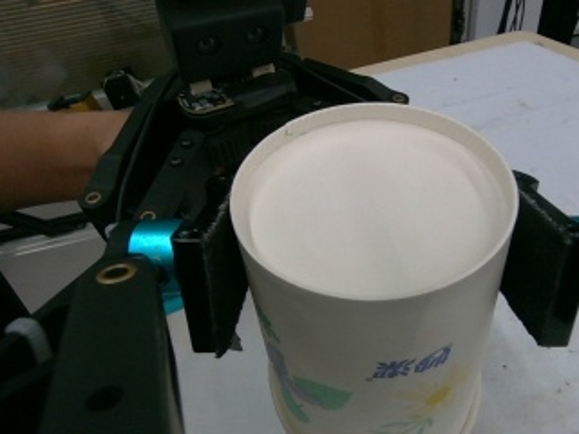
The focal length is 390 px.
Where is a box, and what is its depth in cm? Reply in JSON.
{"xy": [360, 31], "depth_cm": 176.7}
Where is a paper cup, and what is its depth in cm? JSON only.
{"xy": [366, 351], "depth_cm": 7.3}
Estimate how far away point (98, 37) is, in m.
1.884
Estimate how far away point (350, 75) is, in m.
0.173
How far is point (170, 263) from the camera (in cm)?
7.6
